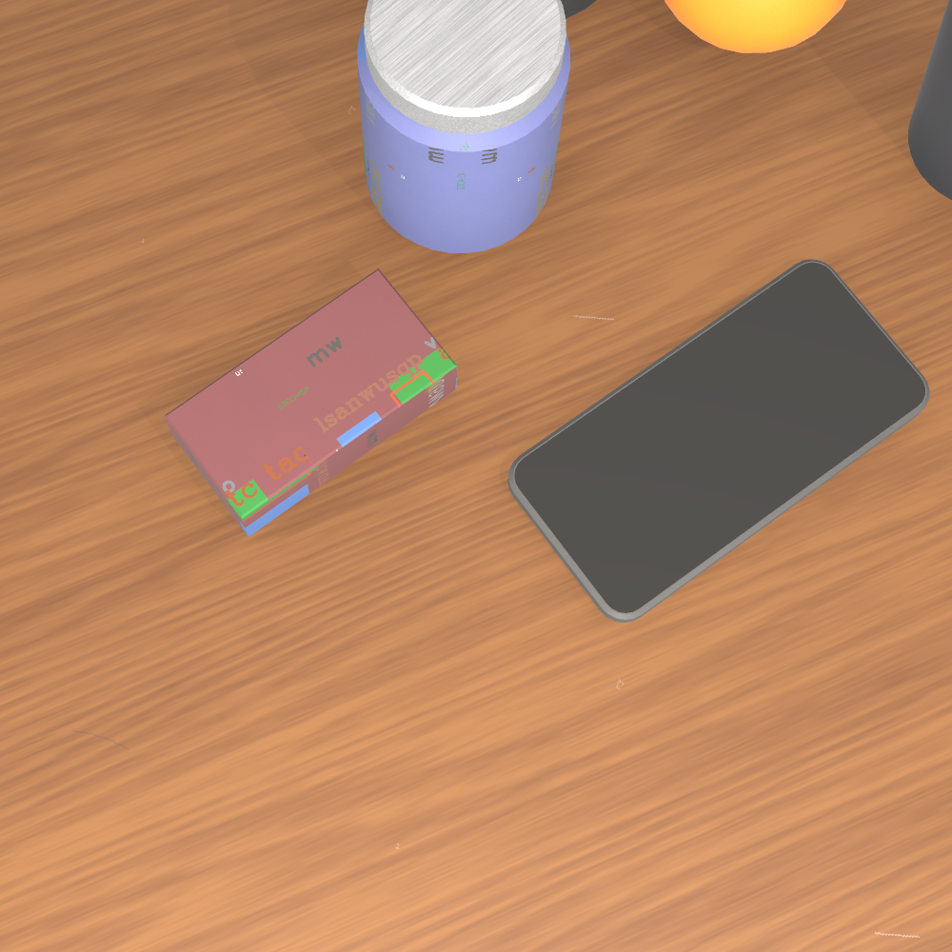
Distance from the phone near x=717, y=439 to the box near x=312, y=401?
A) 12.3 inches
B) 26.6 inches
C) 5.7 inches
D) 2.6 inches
C) 5.7 inches
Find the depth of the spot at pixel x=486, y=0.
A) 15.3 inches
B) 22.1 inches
B) 22.1 inches
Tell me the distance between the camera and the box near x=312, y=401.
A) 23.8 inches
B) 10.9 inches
A) 23.8 inches
